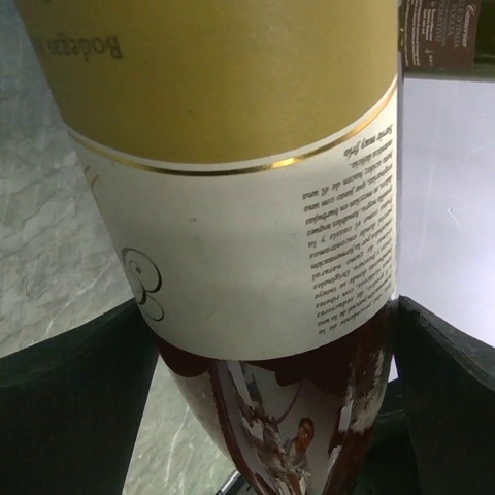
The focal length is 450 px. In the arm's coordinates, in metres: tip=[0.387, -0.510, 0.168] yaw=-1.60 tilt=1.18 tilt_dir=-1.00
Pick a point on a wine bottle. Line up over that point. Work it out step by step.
Wine bottle: at (227, 98)
Where the gripper would land: (12, 238)
Error right in the picture ≈ -0.059 m, ignoring height (the point only appears right of the landing spot because of the viewpoint)
Error up in the picture ≈ 0.065 m
Picture right, in the arm's axes = (cos(yaw), sin(yaw)) = (cos(-1.60), sin(-1.60)) = (-0.029, -1.000)
Picture up, in the arm's axes = (-sin(yaw), cos(yaw)) = (1.000, -0.029)
Move = error right × picture right + error up × picture up = -0.059 × (-0.029, -1.000) + 0.065 × (1.000, -0.029) = (0.067, 0.057) m
New position = tip + move = (0.387, -0.510) + (0.067, 0.057) = (0.454, -0.453) m
Length of the move = √(0.067² + 0.057²) = 0.088 m
Lined up already (within 0.02 m)? 0.088 ≥ 0.02, so no
